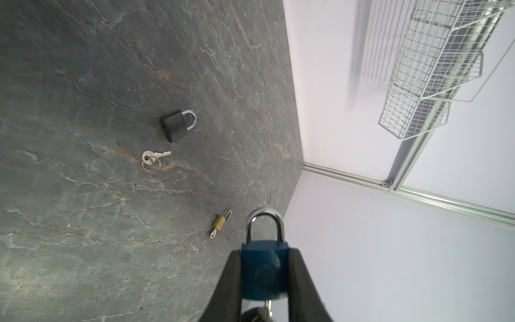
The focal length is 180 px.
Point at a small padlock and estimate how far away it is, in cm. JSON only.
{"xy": [174, 122], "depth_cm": 24.0}
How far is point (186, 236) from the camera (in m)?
0.315
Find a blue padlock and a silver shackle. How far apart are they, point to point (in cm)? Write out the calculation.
Blue padlock: at (263, 254), depth ≈ 8.5 cm
Silver shackle: at (261, 211), depth ≈ 9.7 cm
Gap in the image plane ≈ 1.6 cm
Depth gap = 9.7 - 8.5 = 1.2 cm
Total distance = √(gap in the image plane² + depth gap²) = √(1.6² + 1.2²) = 2.0 cm
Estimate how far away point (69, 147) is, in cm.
16.7
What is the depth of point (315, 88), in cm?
60.5
